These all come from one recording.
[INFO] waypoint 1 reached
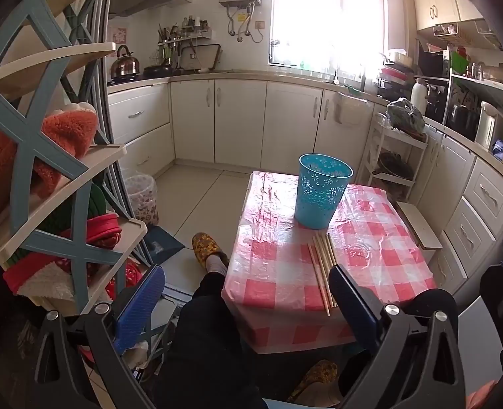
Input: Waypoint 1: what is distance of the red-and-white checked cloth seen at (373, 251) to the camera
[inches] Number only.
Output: 17.2
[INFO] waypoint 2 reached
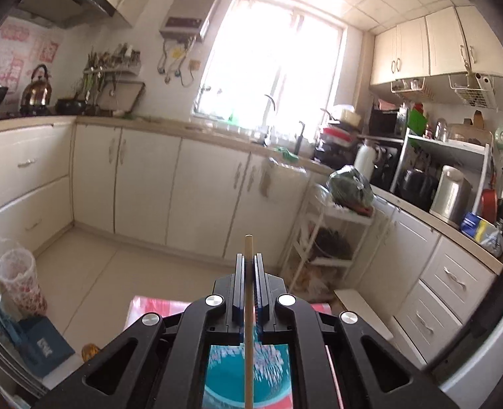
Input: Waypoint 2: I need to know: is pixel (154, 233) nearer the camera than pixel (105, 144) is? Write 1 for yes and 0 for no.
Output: 0
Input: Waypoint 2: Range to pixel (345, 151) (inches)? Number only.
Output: 55.0
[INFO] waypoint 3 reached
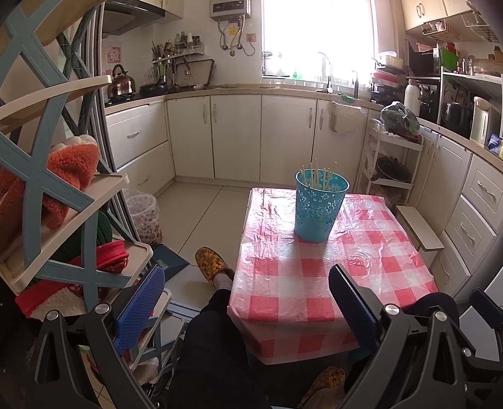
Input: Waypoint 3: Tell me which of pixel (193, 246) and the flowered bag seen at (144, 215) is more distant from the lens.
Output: pixel (193, 246)
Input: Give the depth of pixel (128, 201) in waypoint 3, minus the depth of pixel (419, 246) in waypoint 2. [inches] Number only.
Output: 12.7
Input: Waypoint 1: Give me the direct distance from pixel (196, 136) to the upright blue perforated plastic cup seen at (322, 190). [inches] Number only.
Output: 51.9
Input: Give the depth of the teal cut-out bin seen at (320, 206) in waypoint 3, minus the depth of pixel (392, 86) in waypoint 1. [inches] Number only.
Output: -28.8
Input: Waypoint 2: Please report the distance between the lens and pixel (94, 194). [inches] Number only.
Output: 39.4
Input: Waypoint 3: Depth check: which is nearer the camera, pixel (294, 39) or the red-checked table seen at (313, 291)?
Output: red-checked table seen at (313, 291)
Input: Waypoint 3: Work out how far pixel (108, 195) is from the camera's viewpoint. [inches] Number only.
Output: 9.6
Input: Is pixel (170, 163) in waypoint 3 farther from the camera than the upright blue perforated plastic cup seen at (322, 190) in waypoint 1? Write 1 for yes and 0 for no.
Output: 1
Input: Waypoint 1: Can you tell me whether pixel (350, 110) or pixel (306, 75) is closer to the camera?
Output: pixel (350, 110)
